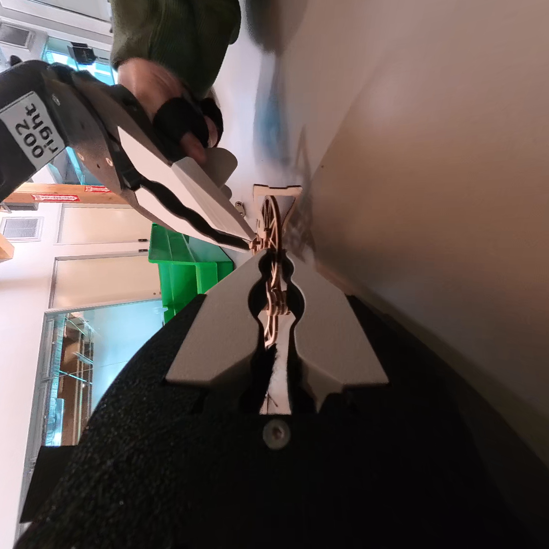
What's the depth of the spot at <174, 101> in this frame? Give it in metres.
0.146 m
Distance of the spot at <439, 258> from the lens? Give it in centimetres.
7.8 cm
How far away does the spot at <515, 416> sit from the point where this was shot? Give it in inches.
2.5 in
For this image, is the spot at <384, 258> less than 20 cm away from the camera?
Yes
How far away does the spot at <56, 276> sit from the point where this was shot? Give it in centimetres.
368.0 cm
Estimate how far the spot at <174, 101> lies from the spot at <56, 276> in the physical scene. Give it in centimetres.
491.7 cm
